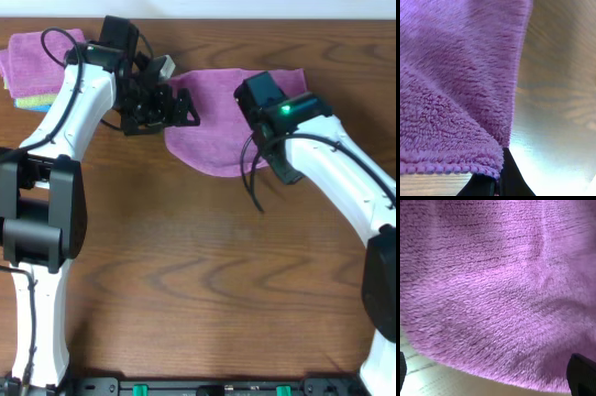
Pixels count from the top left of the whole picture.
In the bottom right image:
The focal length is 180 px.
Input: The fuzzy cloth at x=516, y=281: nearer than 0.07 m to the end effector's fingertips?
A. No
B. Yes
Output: A.
